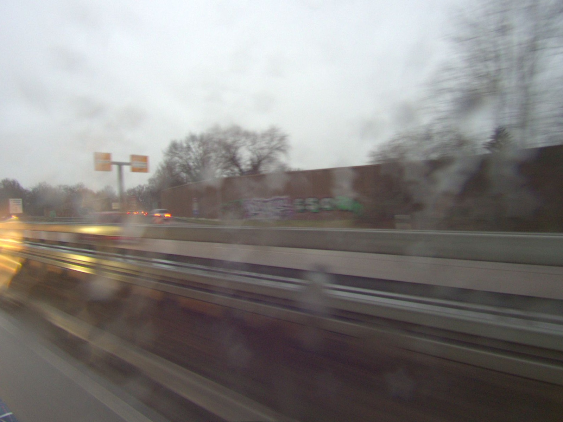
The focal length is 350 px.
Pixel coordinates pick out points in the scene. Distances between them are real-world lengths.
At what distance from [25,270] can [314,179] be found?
1088 inches

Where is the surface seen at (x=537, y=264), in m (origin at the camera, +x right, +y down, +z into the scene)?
(1.56, 0.32, 2.28)

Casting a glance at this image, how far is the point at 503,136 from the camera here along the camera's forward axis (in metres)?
21.3

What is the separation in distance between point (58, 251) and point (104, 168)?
104ft

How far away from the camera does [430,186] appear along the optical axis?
91.3ft

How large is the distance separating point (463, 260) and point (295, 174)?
108ft

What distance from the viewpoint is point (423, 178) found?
80.1 ft

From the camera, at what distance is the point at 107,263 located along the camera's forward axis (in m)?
35.1

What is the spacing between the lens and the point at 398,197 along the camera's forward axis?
29319mm

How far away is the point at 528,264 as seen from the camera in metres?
2.30

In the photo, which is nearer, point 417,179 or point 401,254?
point 401,254

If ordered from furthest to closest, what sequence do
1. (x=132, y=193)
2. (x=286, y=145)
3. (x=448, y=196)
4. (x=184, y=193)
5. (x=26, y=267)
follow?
(x=184, y=193), (x=286, y=145), (x=132, y=193), (x=448, y=196), (x=26, y=267)

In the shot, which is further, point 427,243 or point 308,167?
point 308,167

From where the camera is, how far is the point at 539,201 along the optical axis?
68.4 ft

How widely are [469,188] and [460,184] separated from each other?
596mm

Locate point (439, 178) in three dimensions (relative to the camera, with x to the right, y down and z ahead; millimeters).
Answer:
(12120, -2413, 28132)

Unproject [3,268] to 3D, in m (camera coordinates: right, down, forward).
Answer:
(-7.56, 1.51, 9.00)

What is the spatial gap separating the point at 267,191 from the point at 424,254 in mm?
34721

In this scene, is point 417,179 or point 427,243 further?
point 417,179

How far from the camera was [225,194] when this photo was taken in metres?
40.5

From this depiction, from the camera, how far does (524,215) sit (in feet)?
68.1

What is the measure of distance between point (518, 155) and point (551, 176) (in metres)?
2.39

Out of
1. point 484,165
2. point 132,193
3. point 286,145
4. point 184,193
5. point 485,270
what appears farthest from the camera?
point 184,193
